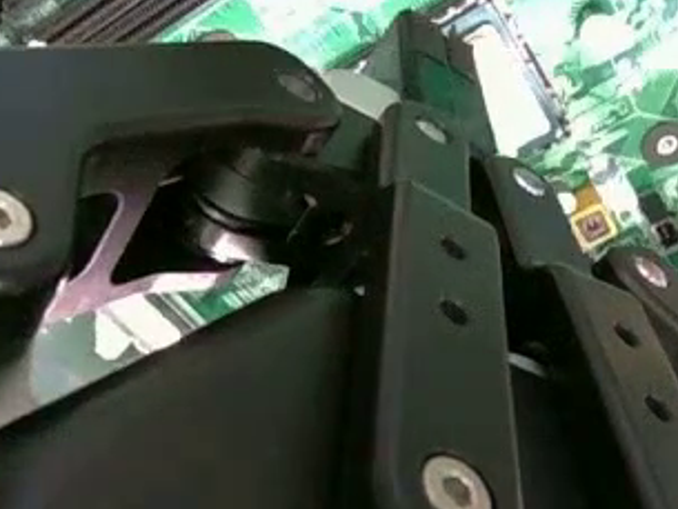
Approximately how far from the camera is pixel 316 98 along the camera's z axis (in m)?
0.121

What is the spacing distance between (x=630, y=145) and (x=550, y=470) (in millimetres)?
139

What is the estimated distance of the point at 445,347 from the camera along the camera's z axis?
8.3 centimetres

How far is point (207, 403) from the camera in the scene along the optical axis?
7.4 centimetres

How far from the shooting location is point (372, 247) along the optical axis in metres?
0.100

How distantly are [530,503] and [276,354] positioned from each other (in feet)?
0.090

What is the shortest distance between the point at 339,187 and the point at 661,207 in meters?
0.126

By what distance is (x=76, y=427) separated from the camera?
6.6 centimetres

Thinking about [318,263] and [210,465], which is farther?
[318,263]

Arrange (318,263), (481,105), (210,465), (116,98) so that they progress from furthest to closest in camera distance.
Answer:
(481,105)
(318,263)
(116,98)
(210,465)

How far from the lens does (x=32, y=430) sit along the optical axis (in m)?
0.065

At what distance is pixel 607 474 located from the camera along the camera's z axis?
0.278 feet

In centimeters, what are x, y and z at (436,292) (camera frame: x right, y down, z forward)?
(1.0, 0.4, 9.0)

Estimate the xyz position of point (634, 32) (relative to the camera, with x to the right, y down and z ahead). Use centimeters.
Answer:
(6.5, -4.9, 19.2)

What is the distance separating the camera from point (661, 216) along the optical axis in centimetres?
21.7

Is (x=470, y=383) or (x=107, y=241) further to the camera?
(x=107, y=241)

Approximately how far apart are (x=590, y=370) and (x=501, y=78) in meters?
0.110

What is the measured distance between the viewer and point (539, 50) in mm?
193

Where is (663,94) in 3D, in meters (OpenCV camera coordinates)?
(0.075, -0.037, 0.201)

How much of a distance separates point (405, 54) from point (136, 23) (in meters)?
0.063

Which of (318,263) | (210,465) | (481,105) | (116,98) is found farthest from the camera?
(481,105)
